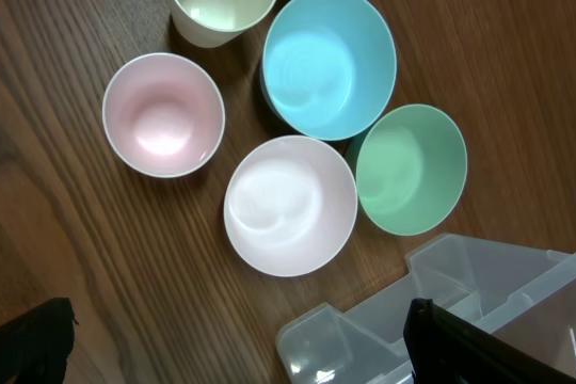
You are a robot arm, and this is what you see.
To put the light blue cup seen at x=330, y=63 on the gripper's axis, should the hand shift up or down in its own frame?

up

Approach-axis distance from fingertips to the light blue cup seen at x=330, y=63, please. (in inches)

about 10.8 in

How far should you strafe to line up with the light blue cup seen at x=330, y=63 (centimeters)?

8.3 cm right

